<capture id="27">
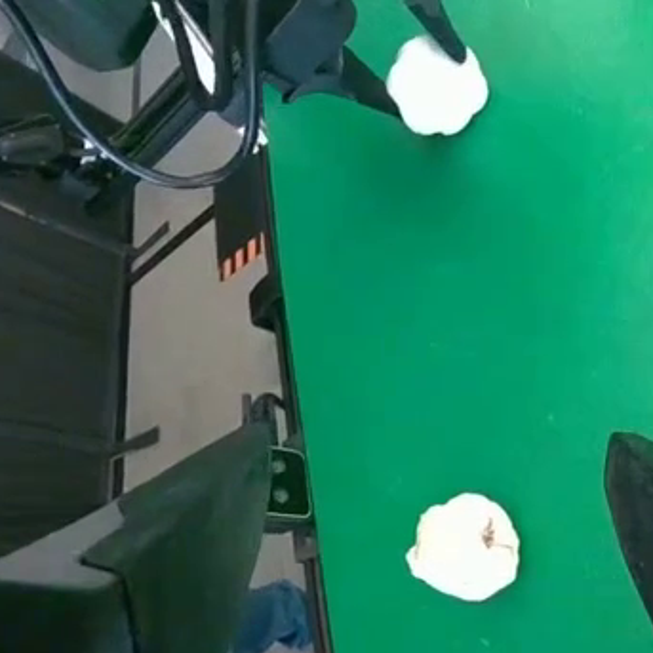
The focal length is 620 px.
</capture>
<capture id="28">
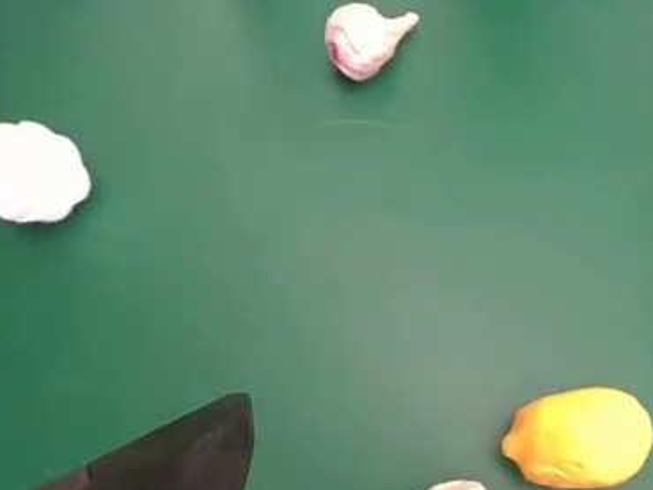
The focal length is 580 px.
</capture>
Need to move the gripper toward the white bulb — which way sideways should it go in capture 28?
left
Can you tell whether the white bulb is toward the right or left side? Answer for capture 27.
right
